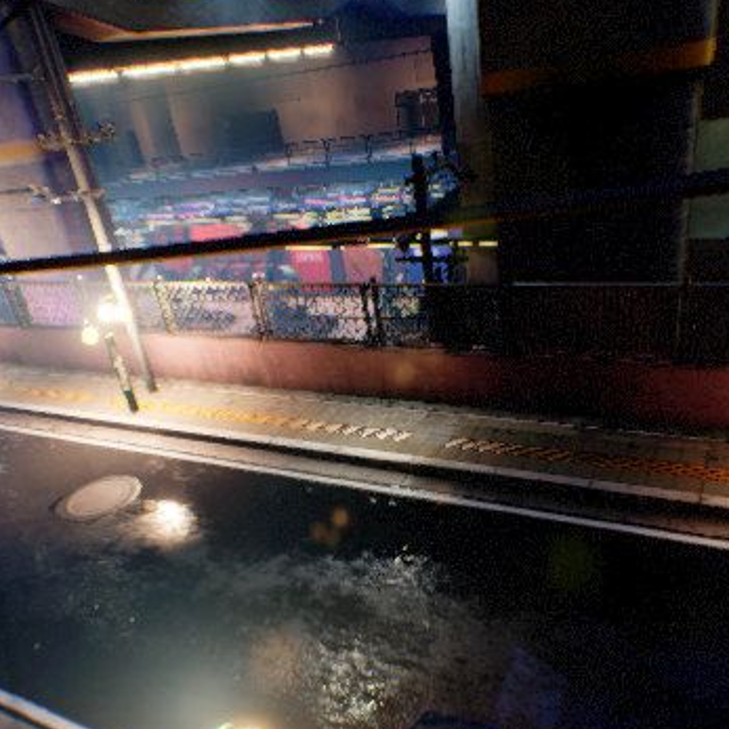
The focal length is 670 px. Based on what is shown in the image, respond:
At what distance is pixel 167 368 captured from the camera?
1533cm

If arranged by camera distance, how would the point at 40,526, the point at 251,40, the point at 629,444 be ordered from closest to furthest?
the point at 629,444 < the point at 40,526 < the point at 251,40

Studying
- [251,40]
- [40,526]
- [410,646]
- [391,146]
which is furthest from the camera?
[391,146]

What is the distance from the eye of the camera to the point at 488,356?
37.5ft

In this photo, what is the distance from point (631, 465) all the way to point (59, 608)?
8227 millimetres

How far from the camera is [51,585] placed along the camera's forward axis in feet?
30.4

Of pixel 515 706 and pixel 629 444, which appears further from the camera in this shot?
pixel 629 444

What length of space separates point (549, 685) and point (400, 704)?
154 cm

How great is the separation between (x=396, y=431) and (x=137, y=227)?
76.6 ft

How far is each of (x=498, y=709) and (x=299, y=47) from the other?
25.7 m

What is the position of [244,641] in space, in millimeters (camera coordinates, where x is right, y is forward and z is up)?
(-1433, 7669, -3338)

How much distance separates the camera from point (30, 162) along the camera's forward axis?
55.9 ft

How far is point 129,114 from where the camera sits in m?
69.7

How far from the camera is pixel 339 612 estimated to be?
7.90 m

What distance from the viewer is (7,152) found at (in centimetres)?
1721

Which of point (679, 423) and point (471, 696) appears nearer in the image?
point (471, 696)

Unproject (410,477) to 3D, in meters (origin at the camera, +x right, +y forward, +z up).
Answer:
(0.73, 10.48, -1.84)

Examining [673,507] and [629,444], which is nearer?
[673,507]

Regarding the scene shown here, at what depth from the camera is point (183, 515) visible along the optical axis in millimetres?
10455

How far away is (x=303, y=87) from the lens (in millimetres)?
59952

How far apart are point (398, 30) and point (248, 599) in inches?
1234

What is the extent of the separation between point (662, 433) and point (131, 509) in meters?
8.54

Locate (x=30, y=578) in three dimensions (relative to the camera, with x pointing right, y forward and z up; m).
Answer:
(-4.87, 9.48, -3.15)
